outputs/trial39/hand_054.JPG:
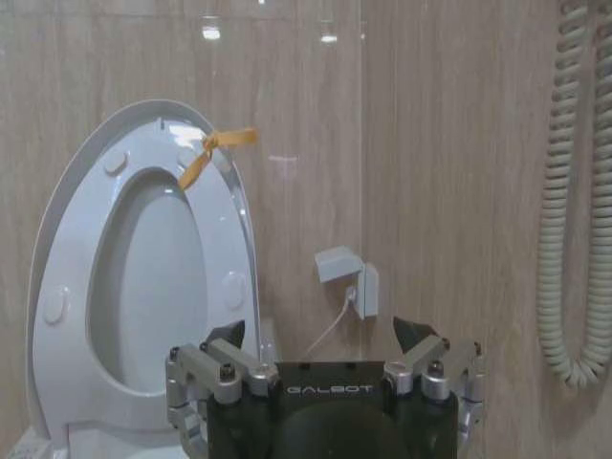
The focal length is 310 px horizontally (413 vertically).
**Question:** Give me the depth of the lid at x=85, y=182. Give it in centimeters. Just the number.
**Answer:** 56.2

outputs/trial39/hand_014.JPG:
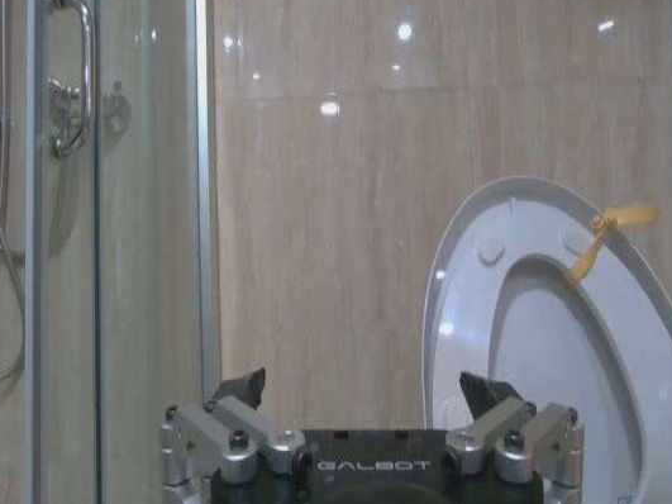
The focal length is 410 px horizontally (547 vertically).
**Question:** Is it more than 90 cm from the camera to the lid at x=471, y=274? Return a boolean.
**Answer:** False

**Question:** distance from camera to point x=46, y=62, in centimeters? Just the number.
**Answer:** 48.9

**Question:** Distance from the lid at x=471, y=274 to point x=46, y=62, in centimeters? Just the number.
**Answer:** 59.6

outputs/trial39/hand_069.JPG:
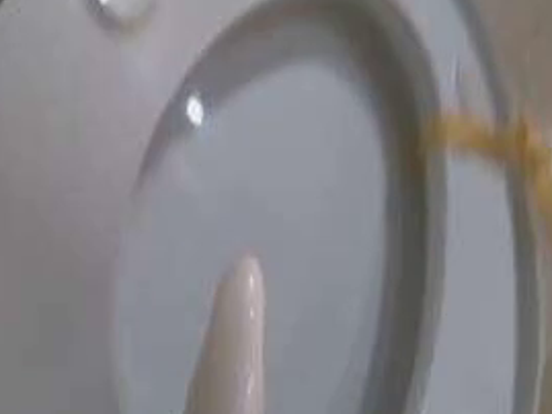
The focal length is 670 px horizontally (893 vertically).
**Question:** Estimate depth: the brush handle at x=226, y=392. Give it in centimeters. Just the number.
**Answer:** 17.3

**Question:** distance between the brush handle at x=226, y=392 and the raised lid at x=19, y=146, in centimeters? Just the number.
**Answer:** 18.1

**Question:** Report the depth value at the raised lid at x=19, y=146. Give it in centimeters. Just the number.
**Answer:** 30.5

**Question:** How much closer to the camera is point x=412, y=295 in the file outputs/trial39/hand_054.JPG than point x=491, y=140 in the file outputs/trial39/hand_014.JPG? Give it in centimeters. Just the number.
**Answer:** 33.9

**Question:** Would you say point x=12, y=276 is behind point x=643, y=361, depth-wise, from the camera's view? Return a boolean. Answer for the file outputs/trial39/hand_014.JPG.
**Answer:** True

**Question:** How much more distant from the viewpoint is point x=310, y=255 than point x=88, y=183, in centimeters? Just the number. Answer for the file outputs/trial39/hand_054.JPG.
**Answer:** 33.4

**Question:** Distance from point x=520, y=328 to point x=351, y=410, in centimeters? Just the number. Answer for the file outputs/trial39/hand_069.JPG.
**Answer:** 13.3

